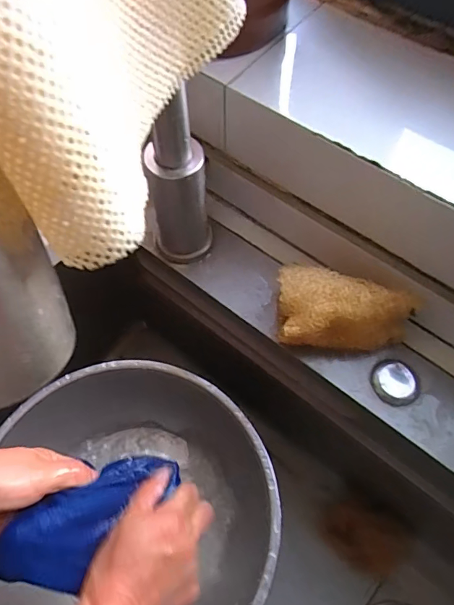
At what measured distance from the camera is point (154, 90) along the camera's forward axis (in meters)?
0.147

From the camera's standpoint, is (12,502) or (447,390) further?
(447,390)

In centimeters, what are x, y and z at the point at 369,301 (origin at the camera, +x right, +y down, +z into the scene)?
(10.9, 0.0, 33.8)

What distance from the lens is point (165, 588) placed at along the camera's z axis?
31.6cm

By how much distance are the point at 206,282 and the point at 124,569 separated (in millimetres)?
240

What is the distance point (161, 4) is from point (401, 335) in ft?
1.010

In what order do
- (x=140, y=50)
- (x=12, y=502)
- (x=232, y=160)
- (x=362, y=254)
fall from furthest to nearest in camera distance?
(x=232, y=160) → (x=362, y=254) → (x=12, y=502) → (x=140, y=50)

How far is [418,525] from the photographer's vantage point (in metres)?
0.470

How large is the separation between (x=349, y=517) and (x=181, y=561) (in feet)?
0.771

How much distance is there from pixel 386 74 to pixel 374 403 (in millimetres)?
319

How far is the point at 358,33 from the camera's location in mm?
393

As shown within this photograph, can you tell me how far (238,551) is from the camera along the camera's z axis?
1.570ft

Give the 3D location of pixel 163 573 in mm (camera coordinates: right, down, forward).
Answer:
(-47, 200, 315)

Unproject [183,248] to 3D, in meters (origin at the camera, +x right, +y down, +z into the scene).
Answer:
(-0.040, -0.050, 0.402)

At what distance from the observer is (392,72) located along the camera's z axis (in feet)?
1.431

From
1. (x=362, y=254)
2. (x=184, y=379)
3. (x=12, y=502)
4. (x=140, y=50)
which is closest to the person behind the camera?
(x=140, y=50)

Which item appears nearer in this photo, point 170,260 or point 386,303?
point 386,303

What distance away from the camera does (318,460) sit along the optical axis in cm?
52.6

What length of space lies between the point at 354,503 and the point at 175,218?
37.6cm

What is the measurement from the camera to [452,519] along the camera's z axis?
18.02 inches

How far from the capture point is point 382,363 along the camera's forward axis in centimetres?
36.9

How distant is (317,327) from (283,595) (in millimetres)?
319

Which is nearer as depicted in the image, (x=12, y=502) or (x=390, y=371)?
(x=12, y=502)
